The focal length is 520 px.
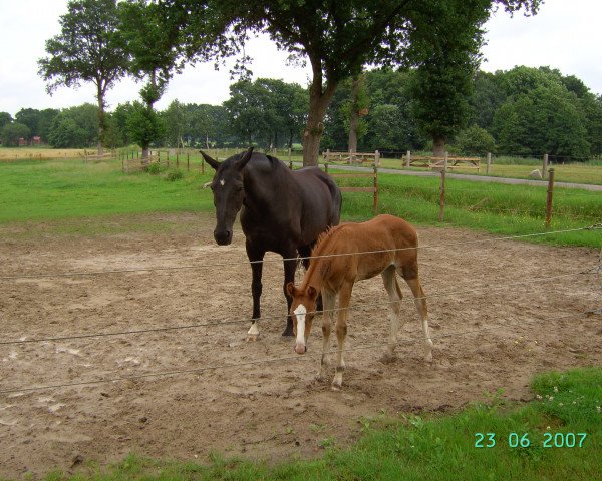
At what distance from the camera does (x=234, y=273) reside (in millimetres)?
9711

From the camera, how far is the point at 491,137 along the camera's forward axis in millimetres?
52844

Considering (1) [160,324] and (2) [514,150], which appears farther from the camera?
(2) [514,150]

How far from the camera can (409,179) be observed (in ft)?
75.7

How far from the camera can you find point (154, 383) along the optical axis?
4.97m

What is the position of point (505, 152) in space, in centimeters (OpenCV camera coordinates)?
(2099, -903, 5328)

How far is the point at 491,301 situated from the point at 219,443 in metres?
5.11

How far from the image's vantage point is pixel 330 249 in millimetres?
4996

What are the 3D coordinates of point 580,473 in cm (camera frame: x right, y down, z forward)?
(179, 149, 332)

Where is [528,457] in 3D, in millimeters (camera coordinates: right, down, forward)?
(1532, 1465, 3494)

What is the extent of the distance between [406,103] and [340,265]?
56419 mm

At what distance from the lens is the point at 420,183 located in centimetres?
2108

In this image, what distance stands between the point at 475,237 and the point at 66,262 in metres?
9.19

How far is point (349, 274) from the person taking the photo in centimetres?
498

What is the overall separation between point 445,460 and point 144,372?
3.05m

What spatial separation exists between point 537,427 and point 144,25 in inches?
712

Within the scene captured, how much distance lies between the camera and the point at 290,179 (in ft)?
22.4

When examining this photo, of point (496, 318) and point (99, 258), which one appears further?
point (99, 258)

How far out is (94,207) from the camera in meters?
18.8

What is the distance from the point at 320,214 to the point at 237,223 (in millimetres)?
8312

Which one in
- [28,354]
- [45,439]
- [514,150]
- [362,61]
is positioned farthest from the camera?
[514,150]

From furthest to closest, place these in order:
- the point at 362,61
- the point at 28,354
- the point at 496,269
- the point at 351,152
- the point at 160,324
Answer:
the point at 351,152 → the point at 362,61 → the point at 496,269 → the point at 160,324 → the point at 28,354

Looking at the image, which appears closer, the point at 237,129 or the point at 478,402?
the point at 478,402
